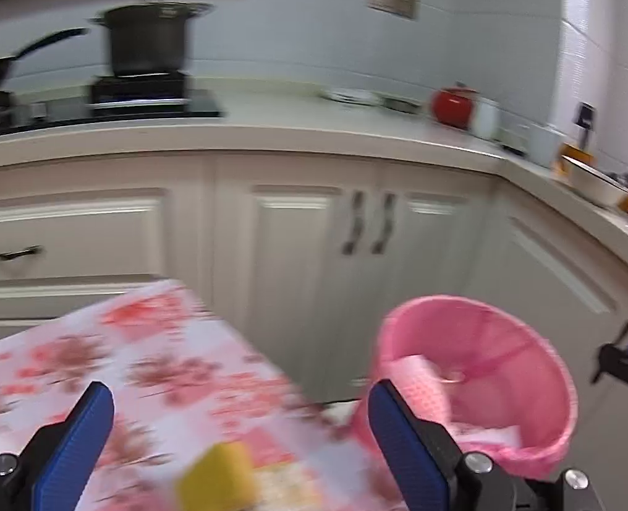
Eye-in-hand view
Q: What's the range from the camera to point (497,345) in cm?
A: Depth: 44.4cm.
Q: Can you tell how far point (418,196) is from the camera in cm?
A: The depth is 72.6cm.
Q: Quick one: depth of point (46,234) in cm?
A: It's about 53.0cm away.
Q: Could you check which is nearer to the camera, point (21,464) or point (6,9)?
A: It looks like point (21,464) is nearer.
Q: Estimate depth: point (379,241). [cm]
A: That's 74.9cm.
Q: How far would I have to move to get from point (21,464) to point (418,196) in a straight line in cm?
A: About 74.1cm apart.
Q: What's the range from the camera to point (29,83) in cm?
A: Point (29,83) sits about 81.1cm away.
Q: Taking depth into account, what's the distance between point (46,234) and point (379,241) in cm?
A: About 61.9cm, straight-line.
